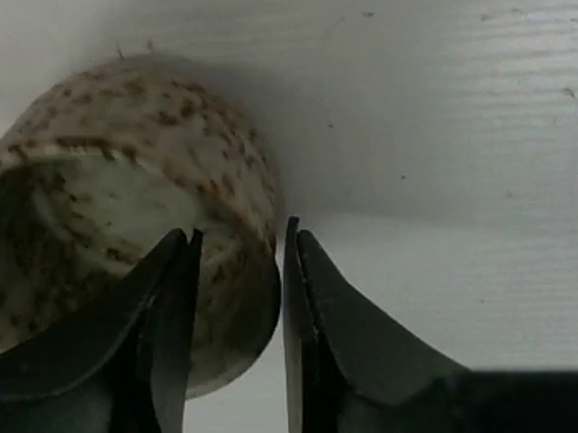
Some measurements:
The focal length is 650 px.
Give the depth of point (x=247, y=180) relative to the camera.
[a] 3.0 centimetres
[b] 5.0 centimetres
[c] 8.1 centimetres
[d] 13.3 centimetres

[d] 13.3 centimetres

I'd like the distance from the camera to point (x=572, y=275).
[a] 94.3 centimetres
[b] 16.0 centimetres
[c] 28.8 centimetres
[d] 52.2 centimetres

[b] 16.0 centimetres

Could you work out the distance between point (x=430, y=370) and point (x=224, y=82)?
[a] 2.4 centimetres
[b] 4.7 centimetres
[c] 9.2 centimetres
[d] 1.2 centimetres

[c] 9.2 centimetres

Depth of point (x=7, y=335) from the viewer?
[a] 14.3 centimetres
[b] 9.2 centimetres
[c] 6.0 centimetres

[a] 14.3 centimetres

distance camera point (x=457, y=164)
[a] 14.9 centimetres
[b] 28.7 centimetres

[a] 14.9 centimetres

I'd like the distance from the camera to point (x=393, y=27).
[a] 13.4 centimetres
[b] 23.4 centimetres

[a] 13.4 centimetres

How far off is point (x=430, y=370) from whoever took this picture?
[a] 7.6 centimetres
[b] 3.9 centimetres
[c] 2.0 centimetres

[a] 7.6 centimetres

